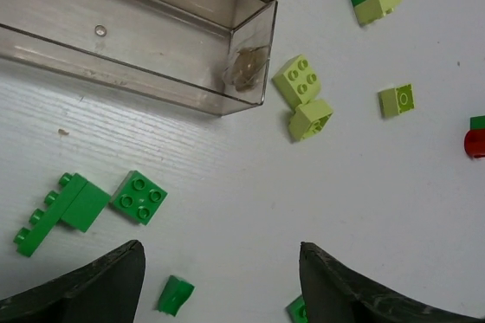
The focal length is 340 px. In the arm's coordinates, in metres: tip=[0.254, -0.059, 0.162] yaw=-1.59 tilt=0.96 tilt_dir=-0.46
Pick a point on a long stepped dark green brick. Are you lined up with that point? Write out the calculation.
Long stepped dark green brick: pixel (53, 212)
Spot straight below the gripper: (131, 222)
Gap right in the image ≈ -0.059 m
Gap up in the image ≈ 0.012 m
Image right, in the arm's axes = (cos(yaw), sin(yaw)) = (cos(-1.59), sin(-1.59)) = (-0.019, -1.000)
Image up, in the arm's axes = (-sin(yaw), cos(yaw)) = (1.000, -0.019)
Move = gap right × image right + gap up × image up = -0.059 × (-0.019, -1.000) + 0.012 × (1.000, -0.019) = (0.013, 0.059) m
Goal = tip + move = (0.254, -0.059) + (0.013, 0.059) = (0.267, 0.000) m
Length of the move = √(0.013² + 0.059²) = 0.060 m
Lined up (within 0.02 m)? 0.060 ≥ 0.02, so no
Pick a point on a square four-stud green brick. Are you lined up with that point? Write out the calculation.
Square four-stud green brick: pixel (139, 196)
Spot straight below the gripper: (131, 222)
Gap right in the image ≈ 0.002 m
Gap up in the image ≈ 0.022 m
Image right, in the arm's axes = (cos(yaw), sin(yaw)) = (cos(-1.59), sin(-1.59)) = (-0.019, -1.000)
Image up, in the arm's axes = (-sin(yaw), cos(yaw)) = (1.000, -0.019)
Move = gap right × image right + gap up × image up = 0.002 × (-0.019, -1.000) + 0.022 × (1.000, -0.019) = (0.022, -0.002) m
Goal = tip + move = (0.254, -0.059) + (0.022, -0.002) = (0.276, -0.061) m
Length of the move = √(0.022² + (-0.002)²) = 0.022 m
Lined up (within 0.02 m)? 0.022 ≥ 0.02, so no
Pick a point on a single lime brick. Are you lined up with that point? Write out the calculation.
Single lime brick: pixel (397, 99)
Spot straight below the gripper: (131, 222)
Gap right in the image ≈ 0.301 m
Gap up in the image ≈ 0.135 m
Image right, in the arm's axes = (cos(yaw), sin(yaw)) = (cos(-1.59), sin(-1.59)) = (-0.019, -1.000)
Image up, in the arm's axes = (-sin(yaw), cos(yaw)) = (1.000, -0.019)
Move = gap right × image right + gap up × image up = 0.301 × (-0.019, -1.000) + 0.135 × (1.000, -0.019) = (0.129, -0.304) m
Goal = tip + move = (0.254, -0.059) + (0.129, -0.304) = (0.383, -0.363) m
Length of the move = √(0.129² + (-0.304)²) = 0.330 m
Lined up (within 0.02 m)? 0.330 ≥ 0.02, so no
